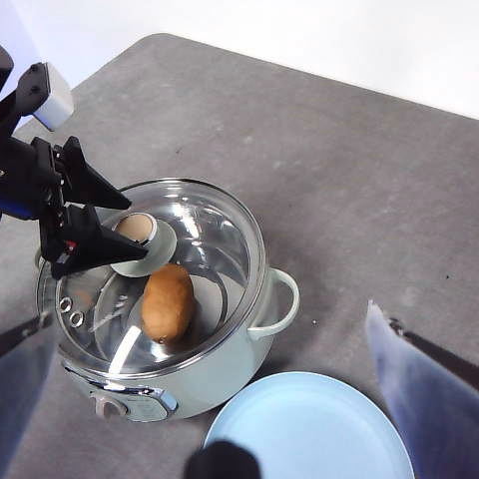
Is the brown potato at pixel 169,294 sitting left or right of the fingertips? Left
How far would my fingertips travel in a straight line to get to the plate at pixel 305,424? 387 millimetres
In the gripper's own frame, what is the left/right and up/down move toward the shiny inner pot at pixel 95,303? Left 144 millimetres / down 199 millimetres
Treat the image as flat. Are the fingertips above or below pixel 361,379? Above
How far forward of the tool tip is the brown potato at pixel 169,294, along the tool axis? 306 millimetres
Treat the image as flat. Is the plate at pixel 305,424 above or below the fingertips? Below
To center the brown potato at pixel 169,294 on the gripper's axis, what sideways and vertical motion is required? Left 48 millimetres / down 156 millimetres
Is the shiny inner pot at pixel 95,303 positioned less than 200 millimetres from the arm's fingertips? Nope
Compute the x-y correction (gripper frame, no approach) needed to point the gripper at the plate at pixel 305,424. Right 95 millimetres / down 279 millimetres
